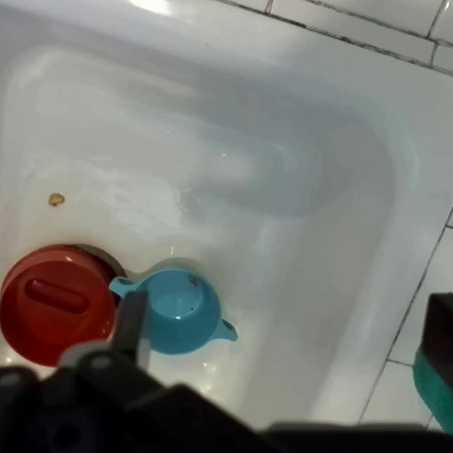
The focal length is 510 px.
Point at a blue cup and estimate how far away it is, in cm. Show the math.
Location: (183, 321)
Edge pixels: (162, 269), (184, 353)
Apparent size = sqrt((184 - 162)**2 + (353 - 269)**2) = 87 px
True size ~ 9.5 cm
Distance = focal length * true size / apparent size = 510 * 9.5 / 87 = 55.7 cm
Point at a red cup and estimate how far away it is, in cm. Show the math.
Location: (56, 300)
Edge pixels: (1, 331), (107, 275)
Apparent size = sqrt((107 - 1)**2 + (331 - 275)**2) = 120 px
True size ~ 13.1 cm
Distance = focal length * true size / apparent size = 510 * 13.1 / 120 = 55.7 cm
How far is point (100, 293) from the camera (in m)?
0.571
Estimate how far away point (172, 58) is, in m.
0.350
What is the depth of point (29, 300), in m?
0.569
